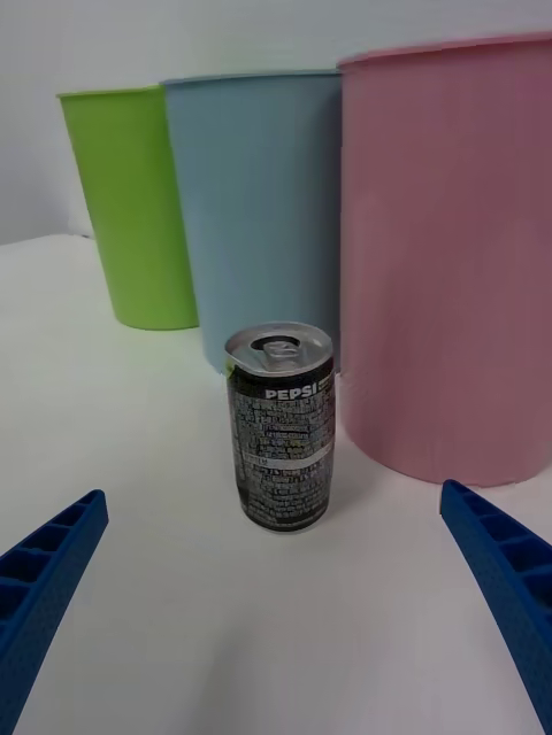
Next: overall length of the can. around 11.2 cm
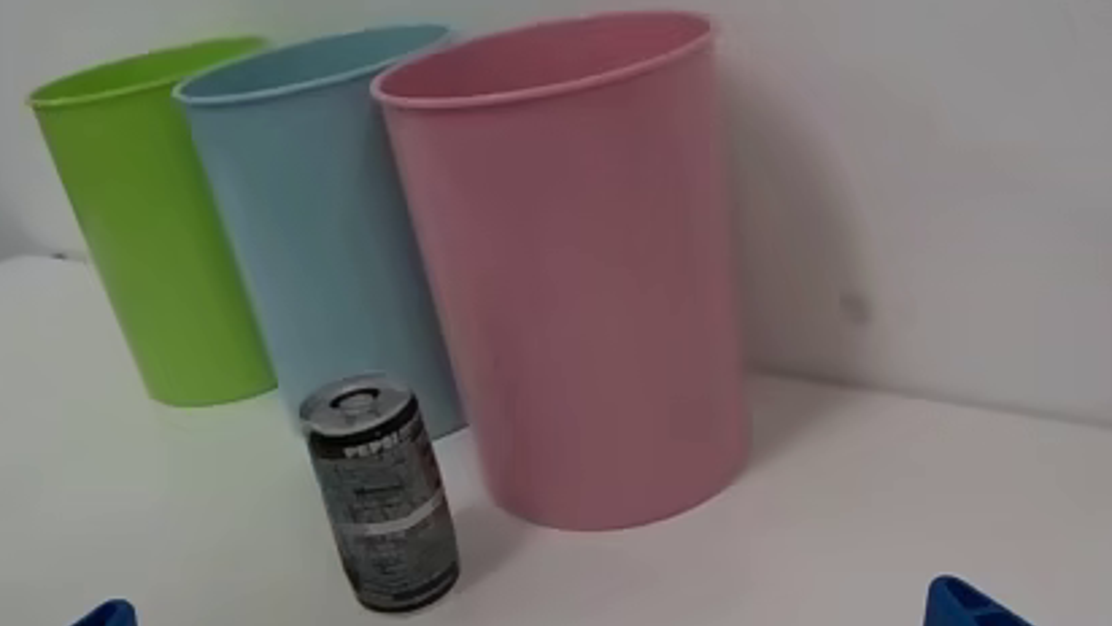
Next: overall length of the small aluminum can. around 11.1 cm
